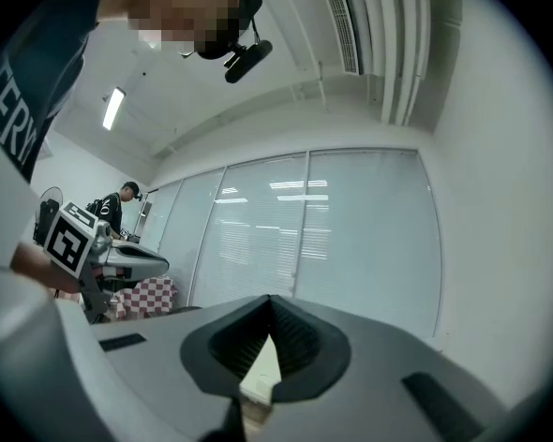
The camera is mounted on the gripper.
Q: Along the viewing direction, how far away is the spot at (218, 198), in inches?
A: 60.2 inches
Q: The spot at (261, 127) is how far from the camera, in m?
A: 1.698 meters
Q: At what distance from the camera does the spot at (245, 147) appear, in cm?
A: 166.3 centimeters
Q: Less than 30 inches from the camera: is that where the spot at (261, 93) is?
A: No
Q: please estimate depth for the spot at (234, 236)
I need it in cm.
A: 127.8 centimeters
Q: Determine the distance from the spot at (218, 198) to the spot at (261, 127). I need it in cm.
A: 110.3 centimeters
